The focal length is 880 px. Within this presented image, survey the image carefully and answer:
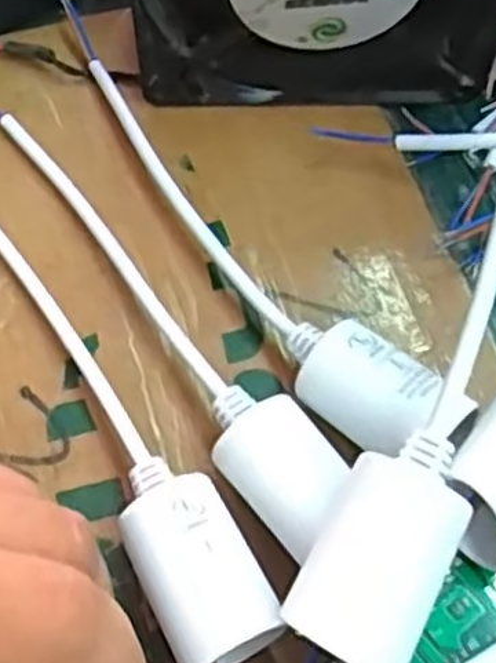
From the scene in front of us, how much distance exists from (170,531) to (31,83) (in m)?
0.179

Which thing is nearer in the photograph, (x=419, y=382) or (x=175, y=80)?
(x=419, y=382)

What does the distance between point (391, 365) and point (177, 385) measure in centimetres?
6.5

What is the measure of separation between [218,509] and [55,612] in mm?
65

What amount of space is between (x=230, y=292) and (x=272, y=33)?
86 millimetres

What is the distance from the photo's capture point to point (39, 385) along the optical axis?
0.266m

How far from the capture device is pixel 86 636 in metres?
0.175

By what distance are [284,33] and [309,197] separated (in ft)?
0.181

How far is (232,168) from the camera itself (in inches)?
11.95

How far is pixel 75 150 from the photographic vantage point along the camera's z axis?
0.302 m

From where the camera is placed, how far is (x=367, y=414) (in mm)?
238

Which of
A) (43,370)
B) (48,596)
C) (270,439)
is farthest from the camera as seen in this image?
(43,370)

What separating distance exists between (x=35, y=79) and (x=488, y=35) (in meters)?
0.161

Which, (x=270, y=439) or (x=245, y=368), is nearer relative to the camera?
(x=270, y=439)

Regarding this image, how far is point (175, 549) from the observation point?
0.221 m

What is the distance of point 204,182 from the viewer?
0.988 ft

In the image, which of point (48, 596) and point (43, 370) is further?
point (43, 370)

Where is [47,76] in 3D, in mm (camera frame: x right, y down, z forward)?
(-75, -95, 315)

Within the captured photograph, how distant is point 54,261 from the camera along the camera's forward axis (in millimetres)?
286

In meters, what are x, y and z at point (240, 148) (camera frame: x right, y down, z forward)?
(-0.003, -0.065, 0.307)

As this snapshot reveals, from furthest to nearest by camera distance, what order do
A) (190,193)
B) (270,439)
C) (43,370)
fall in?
(190,193) → (43,370) → (270,439)

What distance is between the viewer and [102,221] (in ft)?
0.949

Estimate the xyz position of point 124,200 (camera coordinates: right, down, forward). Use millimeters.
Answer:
(-42, -45, 295)
